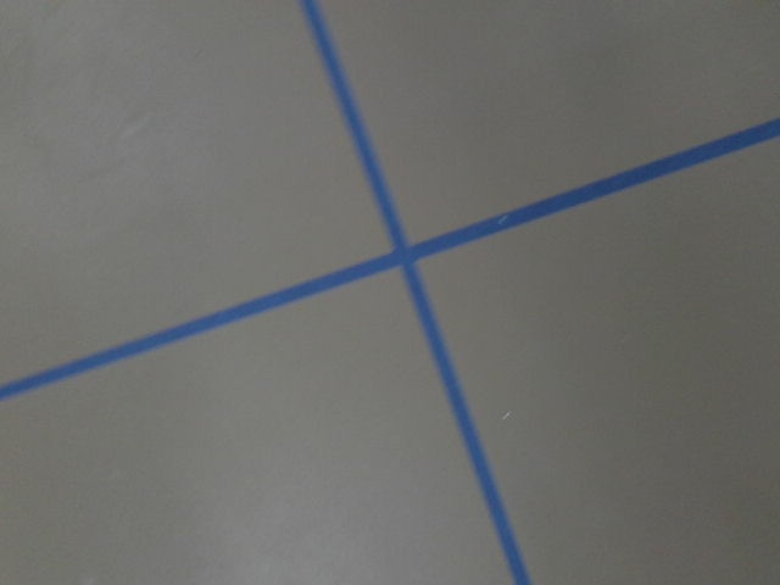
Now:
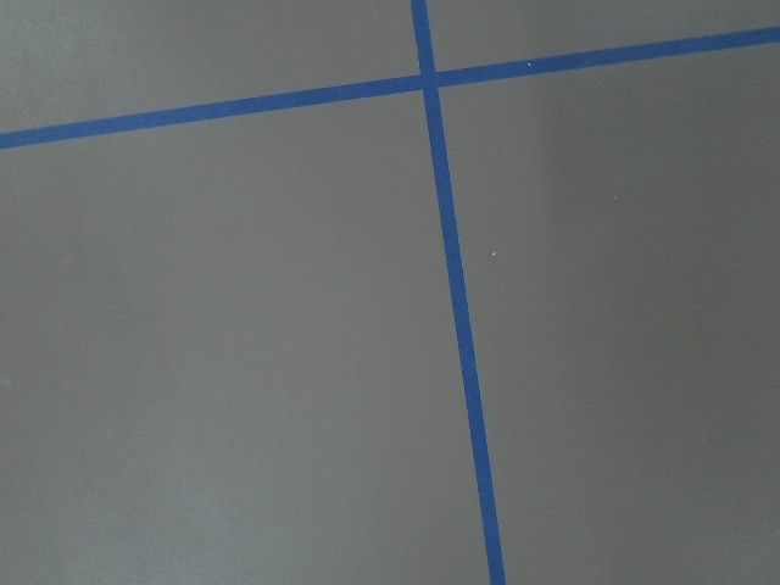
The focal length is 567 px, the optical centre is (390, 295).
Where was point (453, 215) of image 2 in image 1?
[453, 380]
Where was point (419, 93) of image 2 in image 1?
[399, 269]
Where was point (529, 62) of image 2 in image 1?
[501, 218]
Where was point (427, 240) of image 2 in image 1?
[432, 408]
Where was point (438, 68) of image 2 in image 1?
[411, 242]
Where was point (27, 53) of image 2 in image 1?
[50, 298]
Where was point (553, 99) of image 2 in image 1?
[533, 249]
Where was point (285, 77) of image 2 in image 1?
[271, 278]
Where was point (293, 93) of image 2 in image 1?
[280, 291]
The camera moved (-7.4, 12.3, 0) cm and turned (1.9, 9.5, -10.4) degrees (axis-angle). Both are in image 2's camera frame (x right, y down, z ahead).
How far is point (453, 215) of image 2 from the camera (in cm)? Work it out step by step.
Same point in image 1: (453, 380)
Lens distortion: small
Without the rotation = (453, 380) rotated by (-1.9, -9.5, 10.4) degrees = (341, 401)
Shift in y = 401 - 215 = 186 px
Pixels from centre = 401 - 295 = 106 px
Depth = (focal length · move down - pixels from centre · move ahead) / shift = (567 · 12.3 - 106 · 0) / 186 = (6974.1 - 0) / 186 = 6974.1 / 186 = 37.5 cm
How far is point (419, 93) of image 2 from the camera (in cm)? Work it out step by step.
Same point in image 1: (399, 269)
Lens distortion: small
Without the rotation = (399, 269) rotated by (-1.9, -9.5, 10.4) degrees = (308, 281)
Shift in y = 281 - 93 = 188 px
Pixels from centre = 281 - 295 = -14 px
Depth = (focal length · move down - pixels from centre · move ahead) / shift = (567 · 12.3 - (-14) · 0) / 188 = (6974.1 - 0) / 188 = 6974.1 / 188 = 37.1 cm
